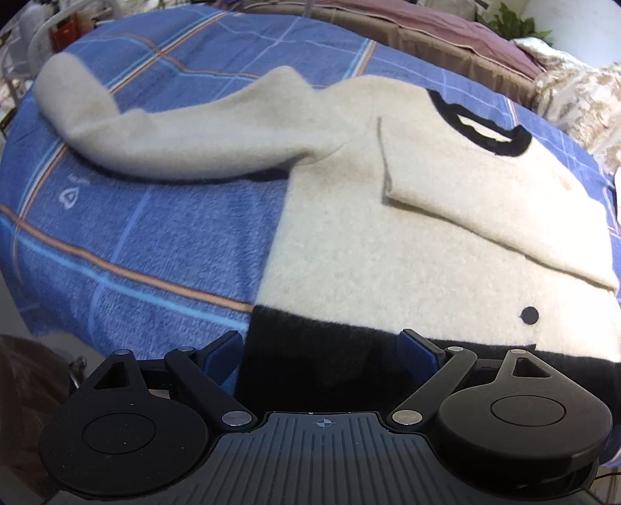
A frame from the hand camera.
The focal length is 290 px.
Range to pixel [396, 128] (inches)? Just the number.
12
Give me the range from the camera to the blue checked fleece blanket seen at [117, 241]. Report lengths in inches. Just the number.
8
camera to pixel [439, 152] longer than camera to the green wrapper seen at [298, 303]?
No green wrapper visible.
